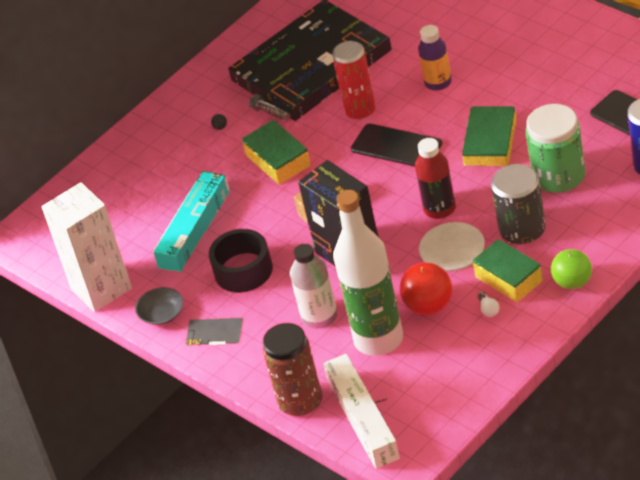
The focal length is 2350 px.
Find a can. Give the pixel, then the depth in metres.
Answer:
(354,80), 3.848 metres

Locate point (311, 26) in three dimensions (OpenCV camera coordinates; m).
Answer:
(-0.015, -0.369, 4.056)

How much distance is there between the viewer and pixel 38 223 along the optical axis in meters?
3.87

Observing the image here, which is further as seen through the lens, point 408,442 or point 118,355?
point 118,355

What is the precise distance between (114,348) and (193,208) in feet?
1.85

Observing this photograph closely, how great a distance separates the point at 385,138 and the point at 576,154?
351 millimetres

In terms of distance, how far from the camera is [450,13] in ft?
13.34

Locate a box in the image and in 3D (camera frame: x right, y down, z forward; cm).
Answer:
(305,58), at (-2.5, -30.9, 399.9)

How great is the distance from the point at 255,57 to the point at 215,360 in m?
0.66

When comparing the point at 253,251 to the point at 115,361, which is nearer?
the point at 253,251

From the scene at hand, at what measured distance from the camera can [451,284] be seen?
140.12 inches

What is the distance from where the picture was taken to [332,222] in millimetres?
3592

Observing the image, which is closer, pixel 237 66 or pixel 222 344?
pixel 222 344

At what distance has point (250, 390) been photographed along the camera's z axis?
3.53 m

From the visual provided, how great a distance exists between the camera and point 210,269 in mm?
3728

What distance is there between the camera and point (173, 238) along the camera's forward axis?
3734mm

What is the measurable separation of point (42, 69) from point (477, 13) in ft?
2.52

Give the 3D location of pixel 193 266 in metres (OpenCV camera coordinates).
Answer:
(-0.202, 0.042, 3.739)

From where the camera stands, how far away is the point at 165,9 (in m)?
3.99
